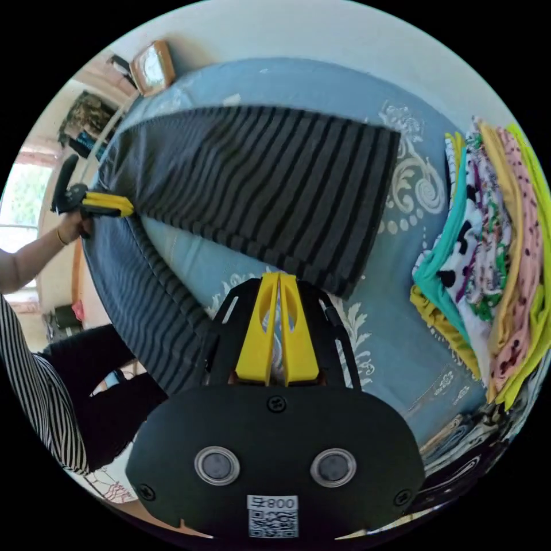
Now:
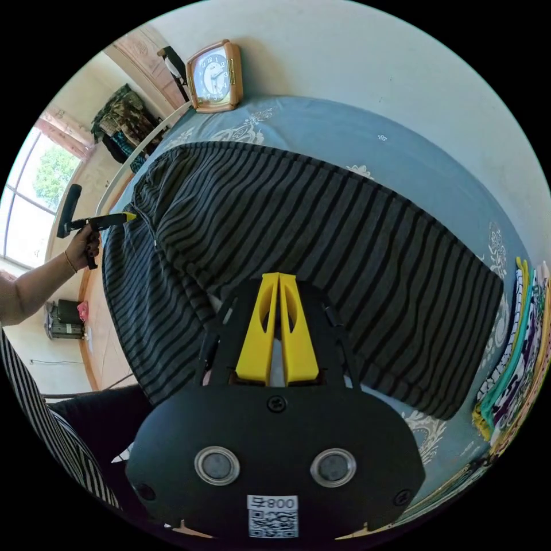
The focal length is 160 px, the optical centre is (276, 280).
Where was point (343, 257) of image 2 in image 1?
[201, 150]
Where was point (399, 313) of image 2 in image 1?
[236, 166]
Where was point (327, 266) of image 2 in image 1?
[192, 158]
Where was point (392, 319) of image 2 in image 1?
[230, 171]
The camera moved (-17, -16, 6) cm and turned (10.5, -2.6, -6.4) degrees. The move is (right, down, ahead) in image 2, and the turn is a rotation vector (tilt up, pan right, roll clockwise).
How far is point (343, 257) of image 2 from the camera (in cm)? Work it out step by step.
Same point in image 1: (201, 150)
Lens distortion: too large to triangulate
Depth by eye ≈ 17.7 cm
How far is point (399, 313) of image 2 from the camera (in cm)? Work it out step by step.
Same point in image 1: (236, 166)
Lens distortion: too large to triangulate
Depth by eye ≈ 14.9 cm
